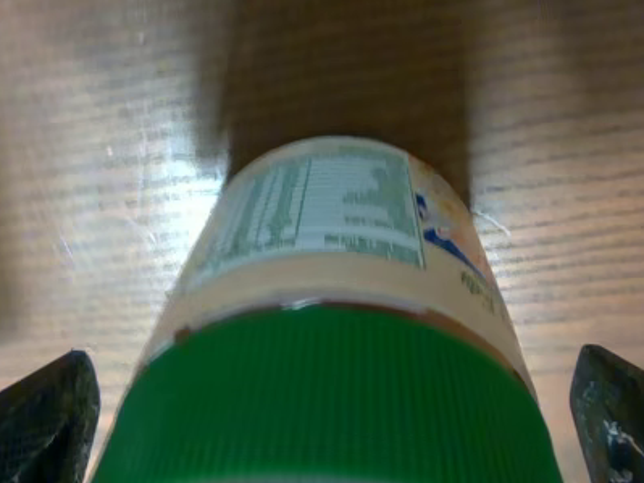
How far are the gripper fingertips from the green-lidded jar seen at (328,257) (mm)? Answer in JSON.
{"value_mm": 32}
